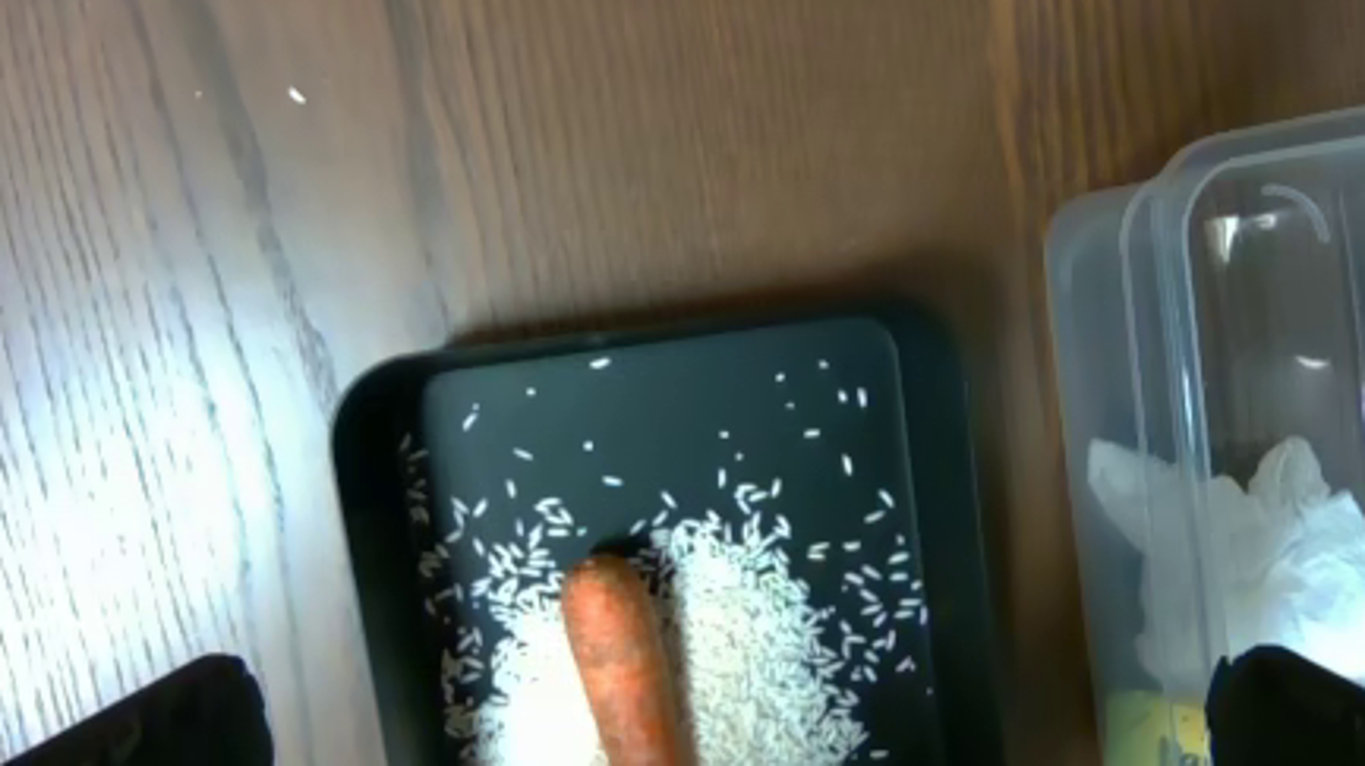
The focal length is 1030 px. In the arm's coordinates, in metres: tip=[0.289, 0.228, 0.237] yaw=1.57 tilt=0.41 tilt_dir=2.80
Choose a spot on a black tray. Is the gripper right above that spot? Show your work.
Black tray: pixel (389, 600)
Spot straight below the gripper: (622, 392)
Gap right in the image: about -0.074 m
Gap up in the image: about -0.065 m
Image right, in the arm's axes = (cos(yaw), sin(yaw)) = (cos(1.57), sin(1.57)) = (0.001, 1.000)
Image up, in the arm's axes = (-sin(yaw), cos(yaw)) = (-1.000, 0.001)
Move = gap right * image right + gap up * image up = -0.074 * (0.001, 1.000) + (-0.065) * (-1.000, 0.001) = (0.065, -0.074) m
Goal = tip + move = (0.289, 0.228) + (0.065, -0.074) = (0.354, 0.154) m
Length of the move = sqrt(0.065^2 + (-0.074)^2) = 0.098 m
Lined up (within 0.02 m)? 0.098 >= 0.02, so no
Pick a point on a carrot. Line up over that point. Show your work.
Carrot: pixel (635, 754)
Spot straight below the gripper: (622, 392)
Gap right in the image: about 0.004 m
Gap up in the image: about -0.113 m
Image right, in the arm's axes = (cos(yaw), sin(yaw)) = (cos(1.57), sin(1.57)) = (0.001, 1.000)
Image up, in the arm's axes = (-sin(yaw), cos(yaw)) = (-1.000, 0.001)
Move = gap right * image right + gap up * image up = 0.004 * (0.001, 1.000) + (-0.113) * (-1.000, 0.001) = (0.113, 0.004) m
Goal = tip + move = (0.289, 0.228) + (0.113, 0.004) = (0.402, 0.232) m
Length of the move = sqrt(0.113^2 + 0.004^2) = 0.113 m
Lined up already (within 0.02 m)? 0.113 >= 0.02, so no
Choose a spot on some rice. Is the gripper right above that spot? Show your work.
Rice: pixel (773, 628)
Spot straight below the gripper: (622, 392)
Gap right in the image: about 0.052 m
Gap up in the image: about -0.081 m
Image right, in the arm's axes = (cos(yaw), sin(yaw)) = (cos(1.57), sin(1.57)) = (0.001, 1.000)
Image up, in the arm's axes = (-sin(yaw), cos(yaw)) = (-1.000, 0.001)
Move = gap right * image right + gap up * image up = 0.052 * (0.001, 1.000) + (-0.081) * (-1.000, 0.001) = (0.081, 0.052) m
Goal = tip + move = (0.289, 0.228) + (0.081, 0.052) = (0.370, 0.280) m
Length of the move = sqrt(0.081^2 + 0.052^2) = 0.096 m
Lined up (within 0.02 m)? 0.096 >= 0.02, so no
